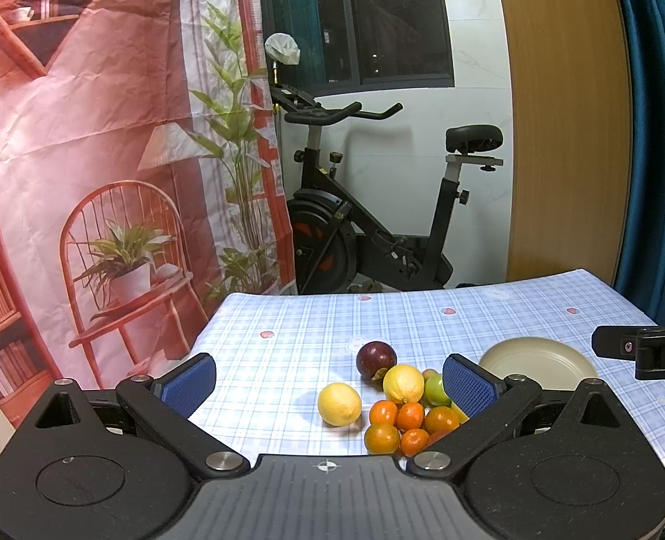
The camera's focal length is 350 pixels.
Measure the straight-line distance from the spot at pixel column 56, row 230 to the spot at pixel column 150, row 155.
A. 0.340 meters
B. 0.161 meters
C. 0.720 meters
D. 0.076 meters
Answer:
A
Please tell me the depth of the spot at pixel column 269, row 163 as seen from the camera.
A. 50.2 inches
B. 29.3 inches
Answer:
A
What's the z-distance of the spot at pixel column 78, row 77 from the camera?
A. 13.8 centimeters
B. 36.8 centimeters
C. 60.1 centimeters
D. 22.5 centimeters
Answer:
C
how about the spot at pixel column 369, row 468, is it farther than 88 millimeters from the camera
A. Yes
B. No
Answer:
B
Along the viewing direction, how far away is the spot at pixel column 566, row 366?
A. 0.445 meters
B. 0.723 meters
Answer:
A
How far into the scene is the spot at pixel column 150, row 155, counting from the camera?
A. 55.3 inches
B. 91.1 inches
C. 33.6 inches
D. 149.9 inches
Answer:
C
